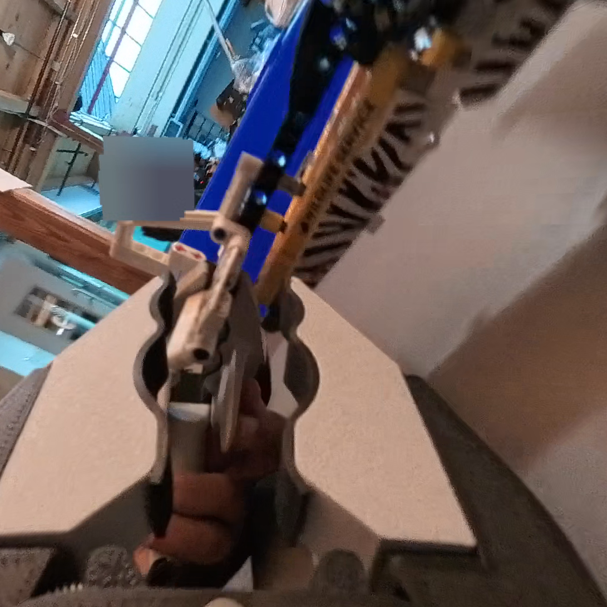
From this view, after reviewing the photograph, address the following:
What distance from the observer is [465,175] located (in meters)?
0.237

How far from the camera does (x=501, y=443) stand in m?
0.140

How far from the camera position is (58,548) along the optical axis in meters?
0.056

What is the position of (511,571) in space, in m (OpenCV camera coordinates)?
(0.026, 0.036, 0.064)

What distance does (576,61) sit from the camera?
20.8cm

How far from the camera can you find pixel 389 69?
0.433ft

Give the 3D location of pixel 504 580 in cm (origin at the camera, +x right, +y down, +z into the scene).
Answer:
(2.5, 3.6, 6.2)

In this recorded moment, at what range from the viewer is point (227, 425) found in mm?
184

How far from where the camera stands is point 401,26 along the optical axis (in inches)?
4.88

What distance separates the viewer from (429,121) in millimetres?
143

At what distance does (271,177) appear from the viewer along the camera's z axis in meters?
0.160
